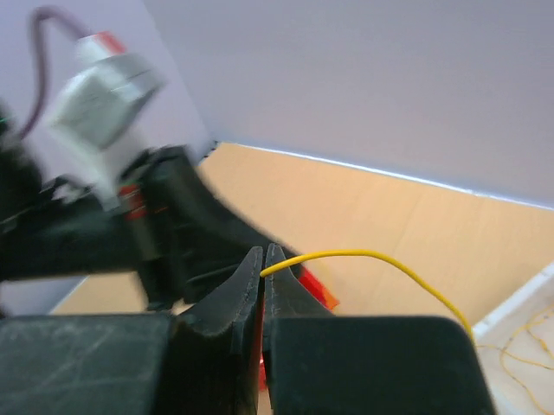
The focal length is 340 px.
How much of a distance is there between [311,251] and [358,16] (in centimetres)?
35.4

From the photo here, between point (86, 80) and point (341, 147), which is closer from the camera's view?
point (86, 80)

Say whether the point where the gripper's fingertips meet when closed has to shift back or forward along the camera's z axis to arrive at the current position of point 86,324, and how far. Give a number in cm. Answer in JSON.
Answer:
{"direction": "back", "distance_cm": 11.5}

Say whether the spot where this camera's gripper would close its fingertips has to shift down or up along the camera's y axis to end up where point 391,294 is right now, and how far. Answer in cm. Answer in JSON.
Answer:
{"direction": "down", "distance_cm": 9.9}

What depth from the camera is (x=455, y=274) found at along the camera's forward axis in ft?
1.550

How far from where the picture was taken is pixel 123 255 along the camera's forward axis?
0.692 feet

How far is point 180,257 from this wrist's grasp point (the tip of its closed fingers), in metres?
0.088

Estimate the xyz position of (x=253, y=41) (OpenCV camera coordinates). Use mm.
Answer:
(-45, -299, 604)

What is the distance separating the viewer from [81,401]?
0.096 feet

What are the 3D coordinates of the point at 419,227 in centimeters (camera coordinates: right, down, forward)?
(22.3, 2.8, 54.1)

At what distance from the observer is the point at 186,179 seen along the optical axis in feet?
0.685

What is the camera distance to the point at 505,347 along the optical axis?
15.54 inches

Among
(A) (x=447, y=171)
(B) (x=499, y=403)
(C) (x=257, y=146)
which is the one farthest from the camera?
(C) (x=257, y=146)

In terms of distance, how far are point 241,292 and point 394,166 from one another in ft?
1.934

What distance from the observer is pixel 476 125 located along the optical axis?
48.6 centimetres

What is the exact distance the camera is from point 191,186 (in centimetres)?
21.1

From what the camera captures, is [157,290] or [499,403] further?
[499,403]

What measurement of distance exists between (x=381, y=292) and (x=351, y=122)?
0.303 meters

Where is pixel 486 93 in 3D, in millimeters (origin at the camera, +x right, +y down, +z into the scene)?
(275, -154, 448)

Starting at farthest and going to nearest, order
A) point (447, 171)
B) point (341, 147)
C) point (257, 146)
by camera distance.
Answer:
point (257, 146) → point (341, 147) → point (447, 171)

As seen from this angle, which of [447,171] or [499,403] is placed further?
[447,171]

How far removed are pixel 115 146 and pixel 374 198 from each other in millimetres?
497

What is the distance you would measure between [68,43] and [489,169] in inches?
29.05

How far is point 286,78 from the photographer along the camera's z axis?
0.622 m

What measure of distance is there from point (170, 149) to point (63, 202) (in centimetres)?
7.7

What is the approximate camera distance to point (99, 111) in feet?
0.546

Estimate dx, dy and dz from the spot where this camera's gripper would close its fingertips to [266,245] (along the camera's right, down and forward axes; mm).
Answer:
(-3, 5, 84)
